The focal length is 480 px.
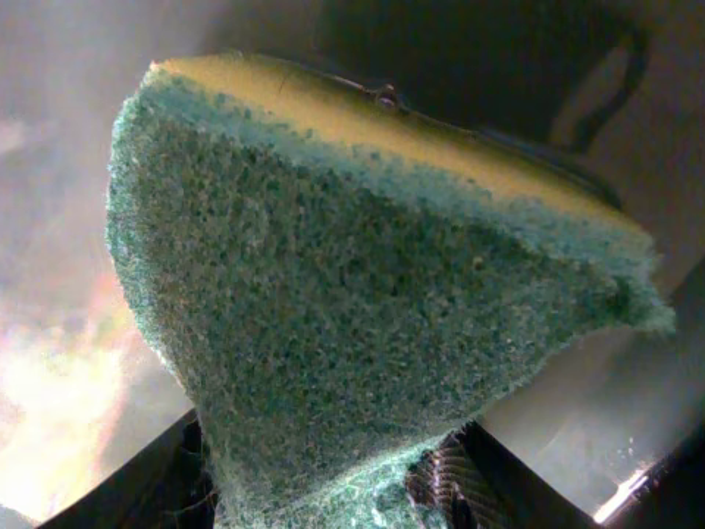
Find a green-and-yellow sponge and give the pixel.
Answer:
(353, 294)

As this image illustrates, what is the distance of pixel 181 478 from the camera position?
0.071 metres

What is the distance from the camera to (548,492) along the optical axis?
0.209 feet

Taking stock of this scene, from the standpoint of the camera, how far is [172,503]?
0.068 meters

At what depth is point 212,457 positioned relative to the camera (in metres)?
0.079
